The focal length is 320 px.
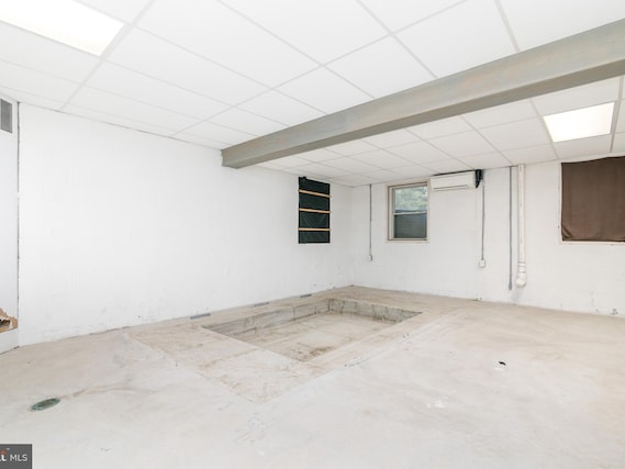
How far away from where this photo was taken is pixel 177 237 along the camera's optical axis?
15.0 feet

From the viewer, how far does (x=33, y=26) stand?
212 centimetres

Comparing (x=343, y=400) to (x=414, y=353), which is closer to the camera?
(x=343, y=400)

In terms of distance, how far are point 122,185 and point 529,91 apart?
14.4ft

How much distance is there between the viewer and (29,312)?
3366 mm

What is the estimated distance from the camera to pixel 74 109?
3443 mm

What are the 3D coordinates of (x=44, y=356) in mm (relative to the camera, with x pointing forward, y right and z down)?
(3052, -2580, 1173)

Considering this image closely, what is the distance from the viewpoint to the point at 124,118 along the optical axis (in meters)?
3.69

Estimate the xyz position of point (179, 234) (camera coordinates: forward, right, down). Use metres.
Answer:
(4.59, -1.91, 0.00)

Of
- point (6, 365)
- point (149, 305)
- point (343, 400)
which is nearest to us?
point (343, 400)

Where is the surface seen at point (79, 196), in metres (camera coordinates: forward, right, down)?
(3.69, -2.71, -0.45)

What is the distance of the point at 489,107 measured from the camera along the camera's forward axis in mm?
2812

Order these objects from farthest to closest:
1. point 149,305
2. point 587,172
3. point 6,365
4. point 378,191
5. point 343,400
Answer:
1. point 378,191
2. point 587,172
3. point 149,305
4. point 6,365
5. point 343,400

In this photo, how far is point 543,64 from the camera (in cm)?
234

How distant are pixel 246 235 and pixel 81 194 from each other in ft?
8.01

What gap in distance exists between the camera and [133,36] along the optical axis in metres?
2.19

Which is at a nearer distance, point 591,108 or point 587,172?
point 591,108

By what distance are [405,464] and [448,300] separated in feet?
15.6

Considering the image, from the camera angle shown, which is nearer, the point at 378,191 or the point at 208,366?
the point at 208,366

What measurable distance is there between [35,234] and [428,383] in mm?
4167

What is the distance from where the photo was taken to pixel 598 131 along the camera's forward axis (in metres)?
3.93

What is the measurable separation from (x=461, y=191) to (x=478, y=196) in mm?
314

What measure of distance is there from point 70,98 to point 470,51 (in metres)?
3.66
